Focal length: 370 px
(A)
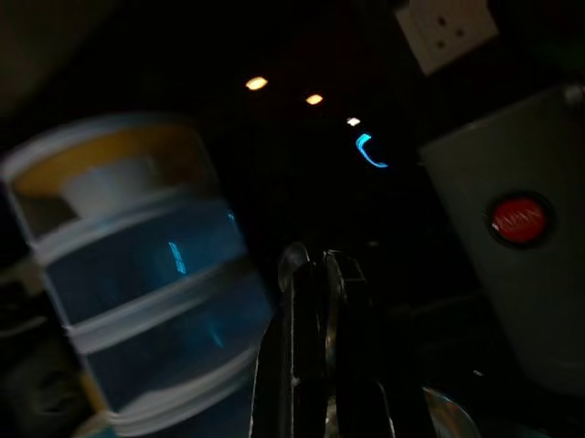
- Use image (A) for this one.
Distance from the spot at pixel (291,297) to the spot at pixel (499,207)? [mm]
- About 282 mm
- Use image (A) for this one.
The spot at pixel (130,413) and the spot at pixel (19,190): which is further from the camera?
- The spot at pixel (19,190)
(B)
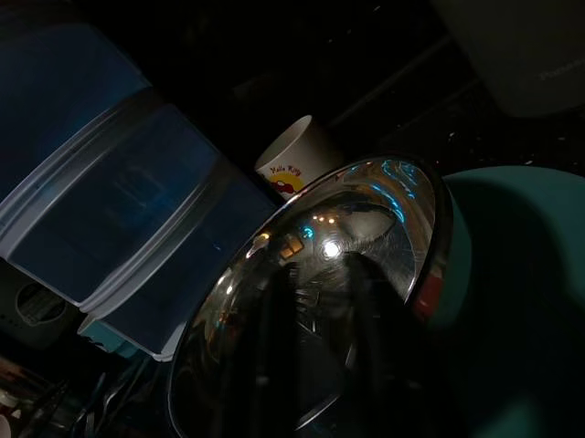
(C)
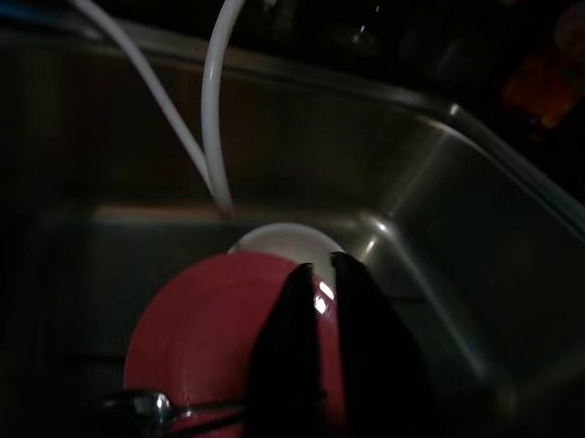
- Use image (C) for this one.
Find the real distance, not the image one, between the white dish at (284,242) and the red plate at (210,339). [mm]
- About 139 mm
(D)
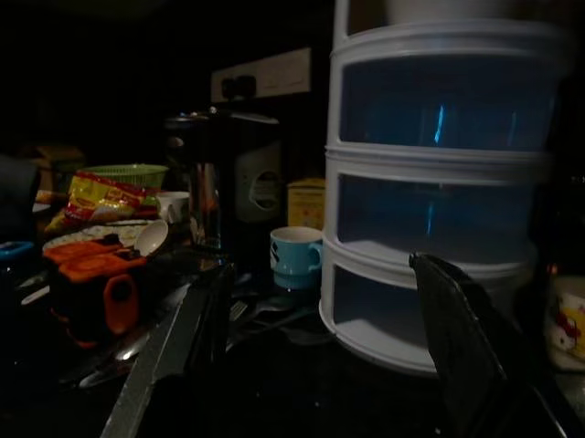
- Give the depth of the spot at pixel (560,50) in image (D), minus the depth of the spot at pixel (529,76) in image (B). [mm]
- 67 mm
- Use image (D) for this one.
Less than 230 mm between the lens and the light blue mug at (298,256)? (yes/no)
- No
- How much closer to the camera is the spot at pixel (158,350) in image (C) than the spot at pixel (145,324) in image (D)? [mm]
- 173 mm
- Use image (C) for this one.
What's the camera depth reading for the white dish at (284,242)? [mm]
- About 385 mm
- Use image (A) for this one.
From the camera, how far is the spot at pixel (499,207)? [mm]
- About 307 mm
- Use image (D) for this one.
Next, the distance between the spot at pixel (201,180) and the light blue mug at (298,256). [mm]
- About 202 mm
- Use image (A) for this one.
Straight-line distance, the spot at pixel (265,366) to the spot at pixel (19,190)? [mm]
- About 540 mm
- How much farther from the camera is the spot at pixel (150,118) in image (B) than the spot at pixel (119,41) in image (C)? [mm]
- 117 mm
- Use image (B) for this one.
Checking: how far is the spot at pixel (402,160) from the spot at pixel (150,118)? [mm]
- About 304 mm
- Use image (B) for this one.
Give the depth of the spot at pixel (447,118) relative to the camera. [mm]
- About 362 mm
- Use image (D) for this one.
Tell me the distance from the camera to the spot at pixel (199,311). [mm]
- About 80 mm
